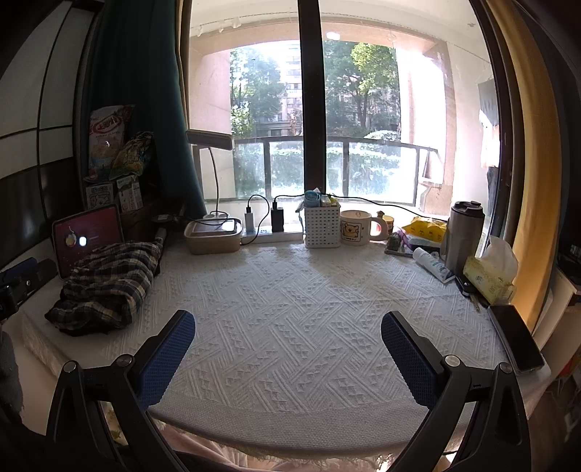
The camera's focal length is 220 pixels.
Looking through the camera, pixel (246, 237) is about 65 centimetres away.
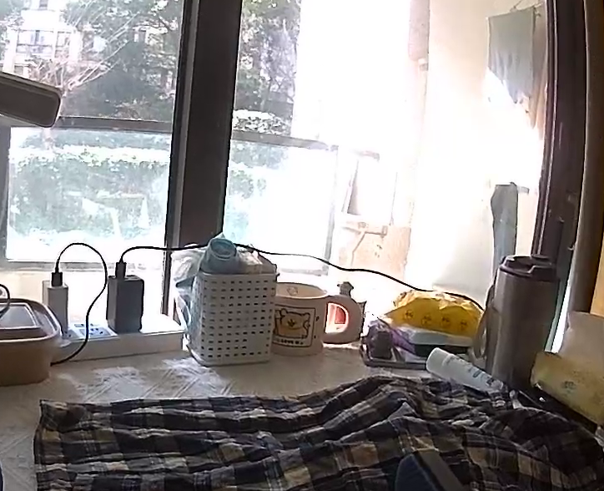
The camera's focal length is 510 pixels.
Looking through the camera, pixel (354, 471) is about 31 centimetres away.
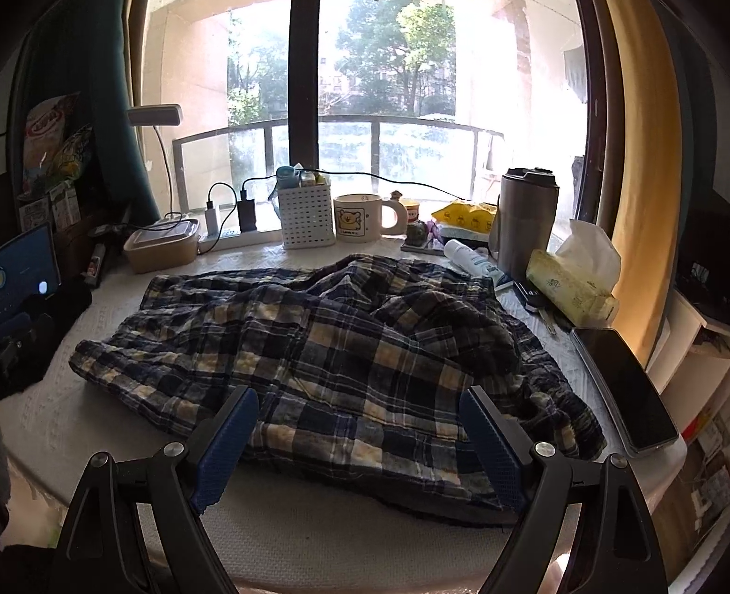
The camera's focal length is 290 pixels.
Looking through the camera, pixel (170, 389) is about 17 centimetres away.
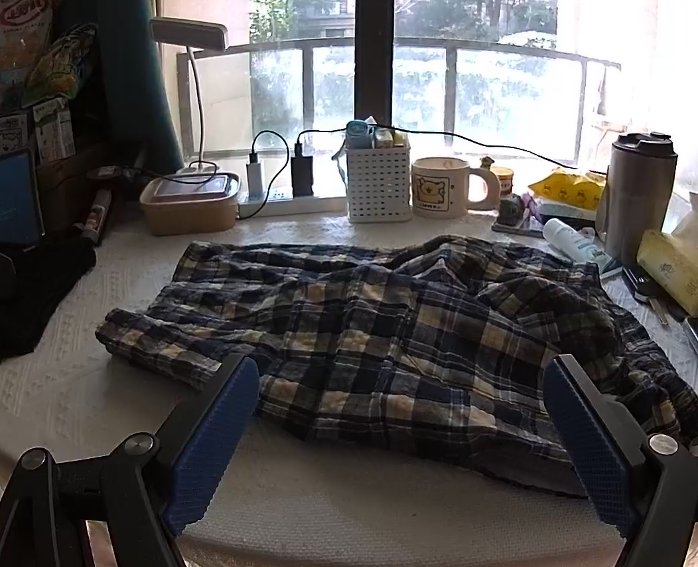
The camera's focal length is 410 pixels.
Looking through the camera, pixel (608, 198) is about 44 centimetres away.
